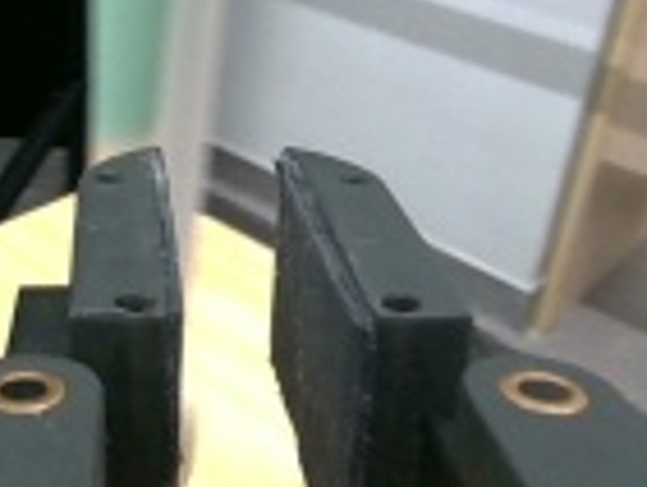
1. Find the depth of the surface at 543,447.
0.067 m from the camera.
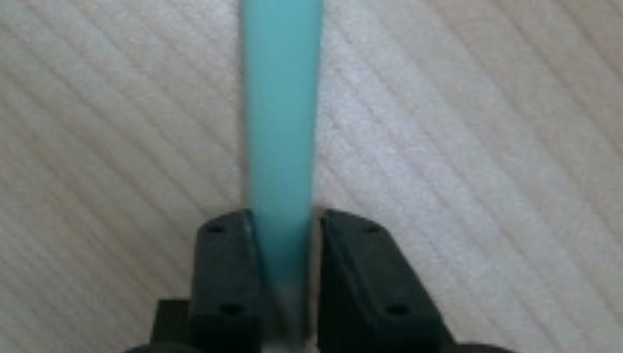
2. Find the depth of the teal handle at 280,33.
0.085 m from the camera.
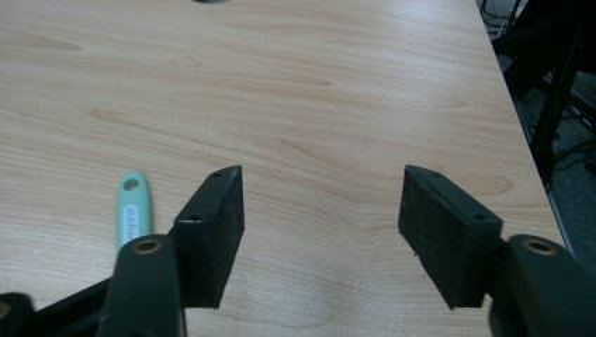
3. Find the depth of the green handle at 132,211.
0.144 m from the camera.
